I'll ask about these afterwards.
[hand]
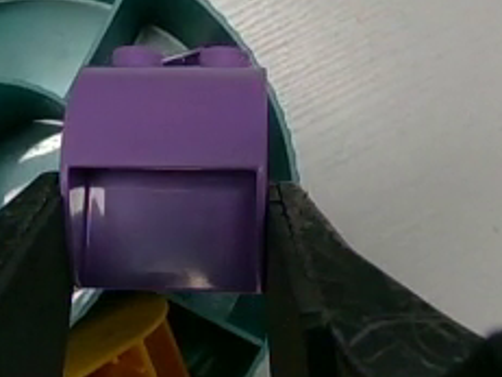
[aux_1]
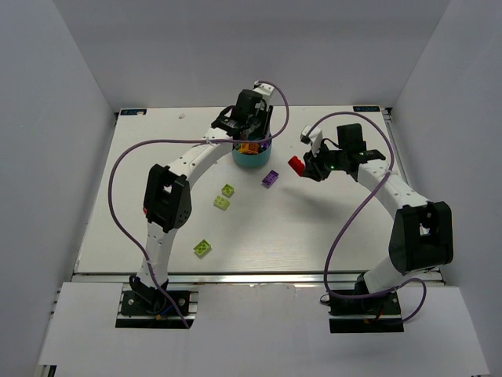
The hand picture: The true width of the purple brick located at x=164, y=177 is 34 millimeters.
